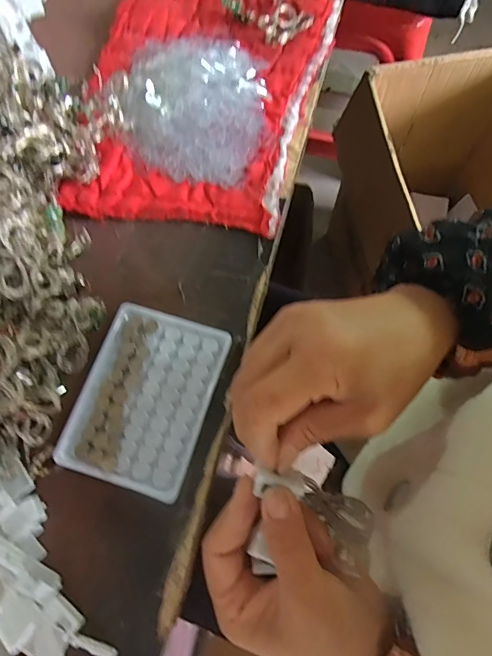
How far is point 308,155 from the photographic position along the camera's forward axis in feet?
4.038

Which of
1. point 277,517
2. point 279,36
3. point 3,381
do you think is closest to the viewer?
point 277,517

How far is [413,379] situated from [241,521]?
0.380 feet

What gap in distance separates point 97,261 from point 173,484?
0.199 meters

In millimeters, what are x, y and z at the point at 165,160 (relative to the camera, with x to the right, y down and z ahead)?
(-75, -155, 404)

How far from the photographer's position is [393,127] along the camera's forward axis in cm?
87.6

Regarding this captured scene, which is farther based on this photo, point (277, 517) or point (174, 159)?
point (174, 159)

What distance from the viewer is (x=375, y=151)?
840mm

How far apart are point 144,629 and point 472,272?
303 millimetres

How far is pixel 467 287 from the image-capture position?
0.224 m

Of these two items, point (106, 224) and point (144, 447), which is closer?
point (144, 447)

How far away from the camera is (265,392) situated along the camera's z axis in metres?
0.205

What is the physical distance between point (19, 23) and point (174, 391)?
0.444 m

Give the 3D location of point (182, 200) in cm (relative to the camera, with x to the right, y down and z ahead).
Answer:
(-5.7, -11.5, 39.0)

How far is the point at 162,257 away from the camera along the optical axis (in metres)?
0.381

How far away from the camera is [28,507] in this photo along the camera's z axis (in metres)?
0.305

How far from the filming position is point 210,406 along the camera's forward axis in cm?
33.6

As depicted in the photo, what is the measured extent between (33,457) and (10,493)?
2.7 centimetres

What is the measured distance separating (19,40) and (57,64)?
0.047 meters

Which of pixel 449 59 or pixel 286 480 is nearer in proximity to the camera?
pixel 286 480

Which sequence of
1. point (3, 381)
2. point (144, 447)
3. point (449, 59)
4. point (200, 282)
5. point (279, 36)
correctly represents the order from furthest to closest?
point (449, 59) > point (279, 36) > point (200, 282) > point (144, 447) > point (3, 381)

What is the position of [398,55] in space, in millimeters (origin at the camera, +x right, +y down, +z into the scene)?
(342, -612, 974)

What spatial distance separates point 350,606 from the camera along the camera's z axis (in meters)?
0.223
